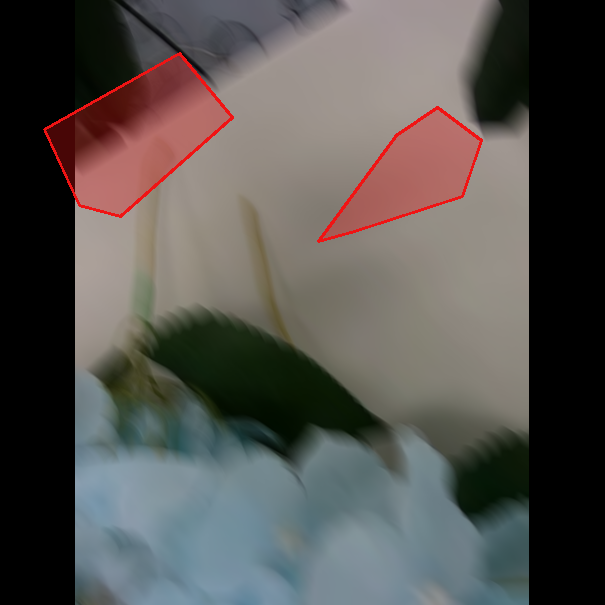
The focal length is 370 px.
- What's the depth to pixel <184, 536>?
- about 9.6 cm
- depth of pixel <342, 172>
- about 23.8 cm
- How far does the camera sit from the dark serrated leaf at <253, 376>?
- about 15.1 cm
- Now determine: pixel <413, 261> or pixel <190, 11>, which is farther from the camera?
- pixel <190, 11>
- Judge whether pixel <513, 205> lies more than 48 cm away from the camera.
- no
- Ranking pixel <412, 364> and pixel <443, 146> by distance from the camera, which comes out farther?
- pixel <443, 146>
